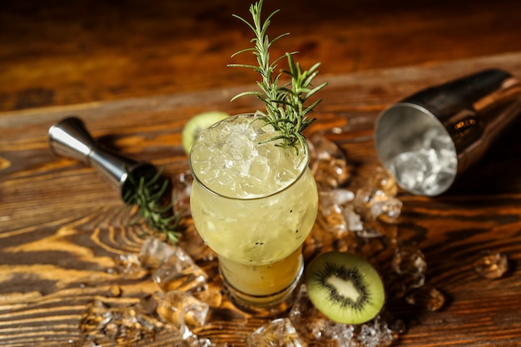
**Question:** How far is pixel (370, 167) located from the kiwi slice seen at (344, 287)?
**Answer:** ~5.1 inches

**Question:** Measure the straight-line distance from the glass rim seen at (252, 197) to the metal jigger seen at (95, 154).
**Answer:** Estimated: 8.0 inches.

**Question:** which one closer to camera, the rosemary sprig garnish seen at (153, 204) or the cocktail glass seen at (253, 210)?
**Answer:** the cocktail glass

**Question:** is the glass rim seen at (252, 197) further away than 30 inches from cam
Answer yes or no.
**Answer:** no

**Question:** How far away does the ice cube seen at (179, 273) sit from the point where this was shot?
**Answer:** About 24.7 inches from the camera.

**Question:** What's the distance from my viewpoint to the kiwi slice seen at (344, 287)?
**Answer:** I'd say 23.4 inches.

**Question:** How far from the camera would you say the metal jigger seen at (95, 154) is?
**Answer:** Approximately 26.9 inches.

